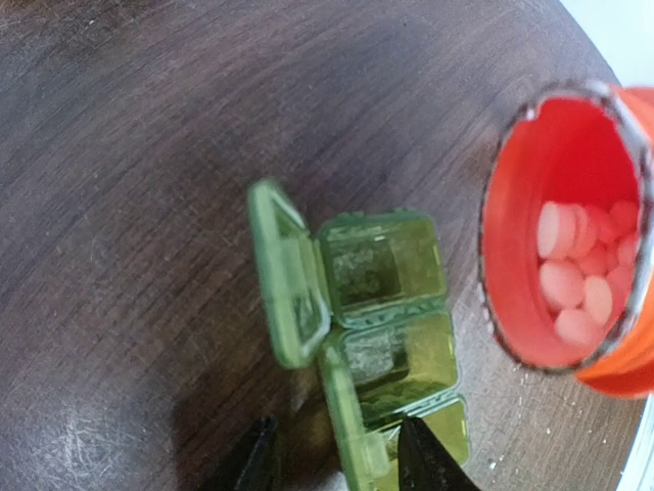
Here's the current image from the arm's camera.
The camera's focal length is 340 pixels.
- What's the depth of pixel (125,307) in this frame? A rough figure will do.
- I'd estimate 9 centimetres.
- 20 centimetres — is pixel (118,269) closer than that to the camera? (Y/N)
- Y
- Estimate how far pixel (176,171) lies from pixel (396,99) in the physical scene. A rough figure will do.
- Approximately 10 centimetres.
